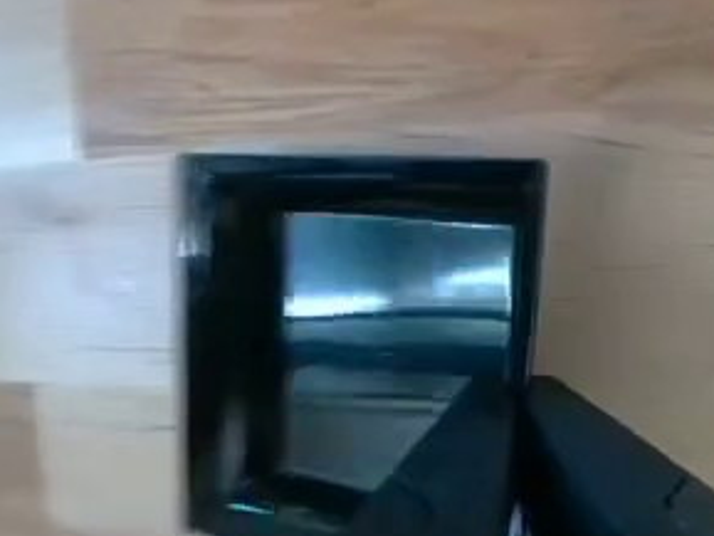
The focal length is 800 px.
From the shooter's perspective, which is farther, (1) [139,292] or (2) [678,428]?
(1) [139,292]

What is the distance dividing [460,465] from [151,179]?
0.099m

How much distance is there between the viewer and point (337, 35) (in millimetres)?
132

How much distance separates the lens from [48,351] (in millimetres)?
172

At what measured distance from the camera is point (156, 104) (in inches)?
5.97

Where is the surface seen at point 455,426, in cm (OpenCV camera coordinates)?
(1.1, 1.7, 8.6)

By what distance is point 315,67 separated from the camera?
5.30 inches

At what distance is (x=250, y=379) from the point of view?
0.135m

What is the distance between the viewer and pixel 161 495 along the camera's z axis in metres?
0.160

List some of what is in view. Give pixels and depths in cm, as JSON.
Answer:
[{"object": "small square plate", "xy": [364, 349], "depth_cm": 12.9}]

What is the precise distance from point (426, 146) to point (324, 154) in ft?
0.061

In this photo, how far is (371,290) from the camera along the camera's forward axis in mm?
127

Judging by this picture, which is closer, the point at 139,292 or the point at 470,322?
the point at 470,322

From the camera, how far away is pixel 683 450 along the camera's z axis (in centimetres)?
11.1

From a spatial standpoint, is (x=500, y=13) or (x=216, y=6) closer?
(x=500, y=13)

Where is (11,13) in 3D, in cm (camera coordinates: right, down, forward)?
(-6.9, -5.1, 16.8)

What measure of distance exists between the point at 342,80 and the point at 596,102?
1.67 inches
